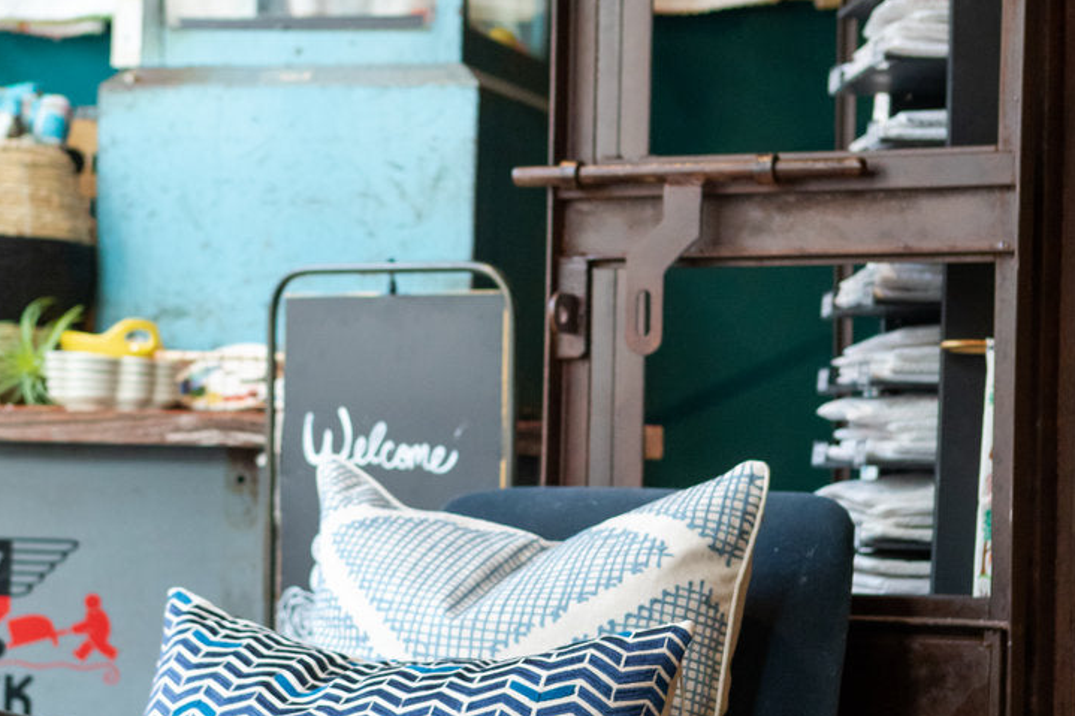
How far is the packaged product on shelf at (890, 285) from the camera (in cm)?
299.0
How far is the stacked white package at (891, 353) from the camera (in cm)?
296.1
